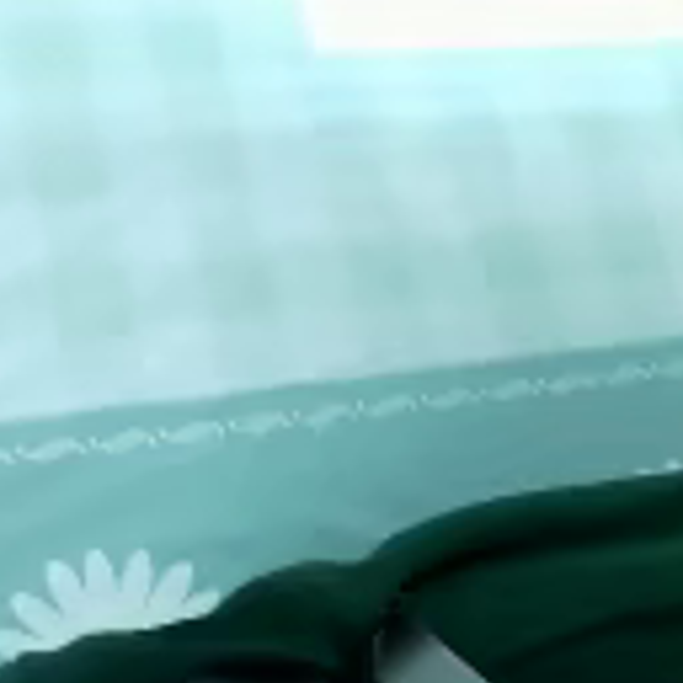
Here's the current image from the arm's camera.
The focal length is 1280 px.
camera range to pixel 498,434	68cm
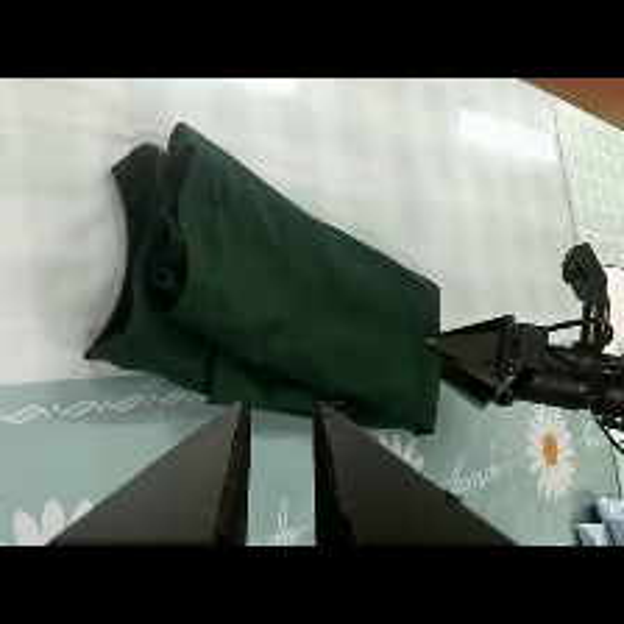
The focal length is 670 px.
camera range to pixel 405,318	61cm
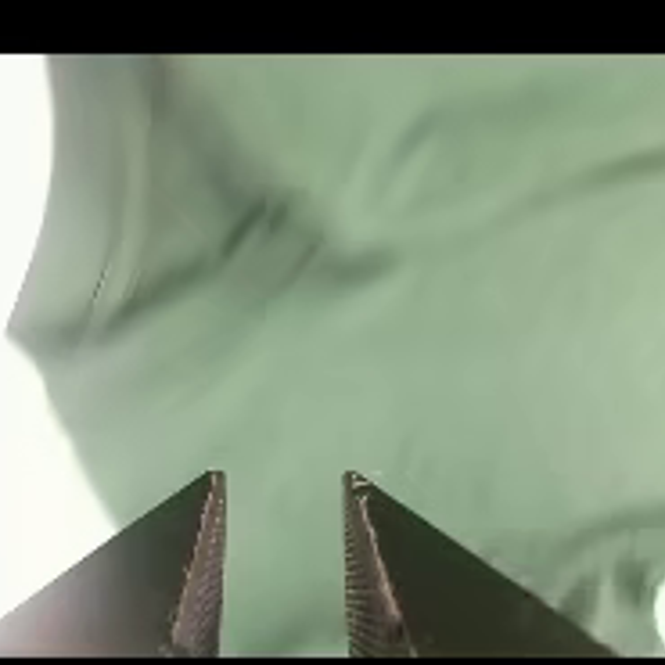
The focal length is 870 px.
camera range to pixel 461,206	29cm
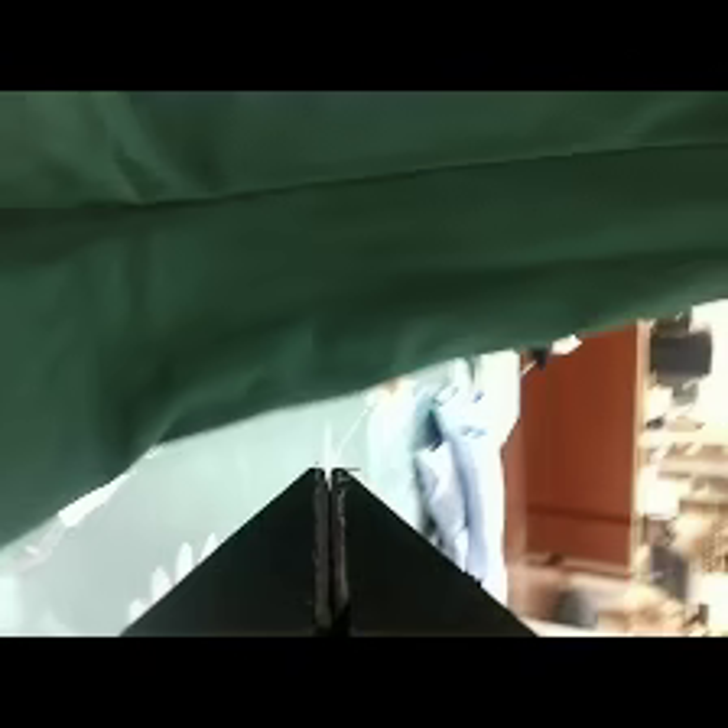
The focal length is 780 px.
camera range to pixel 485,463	74cm
